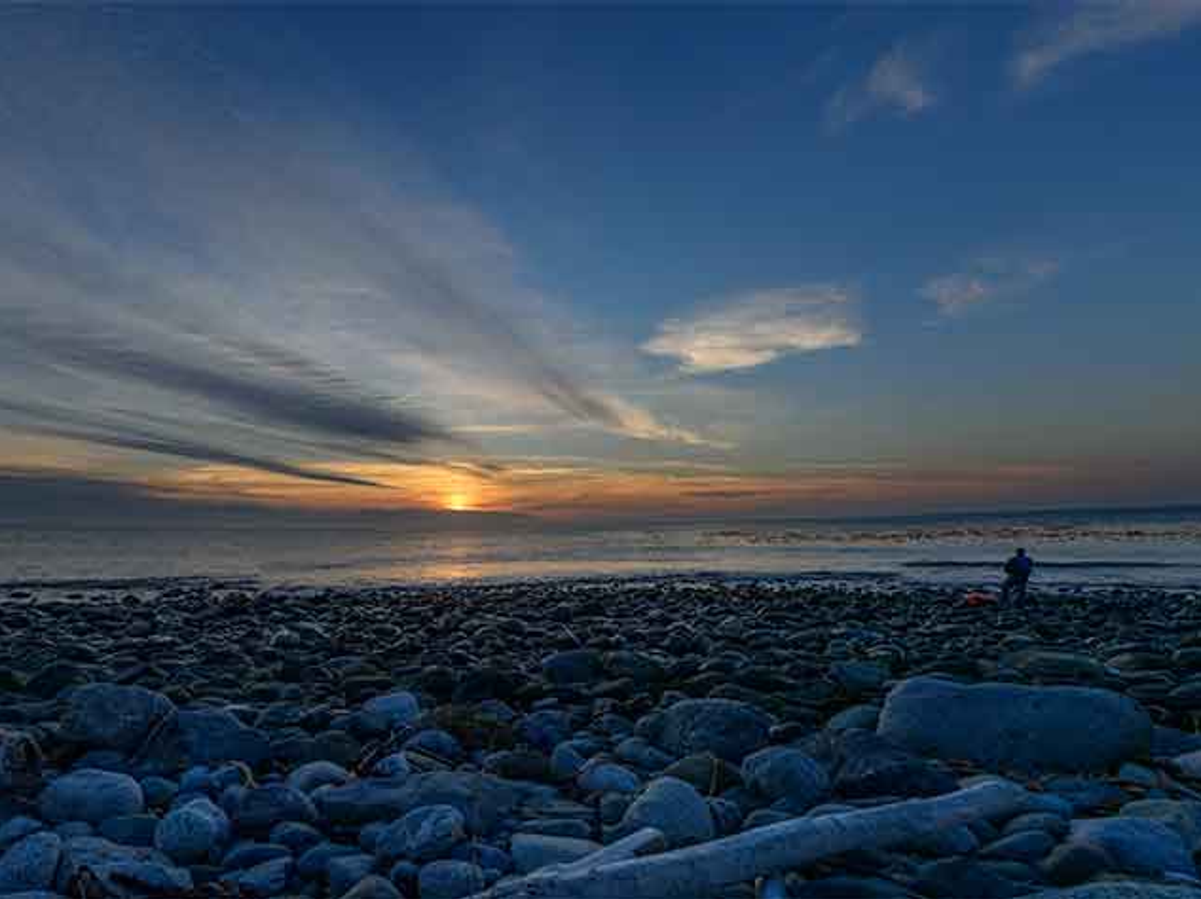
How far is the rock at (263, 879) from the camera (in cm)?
380.3
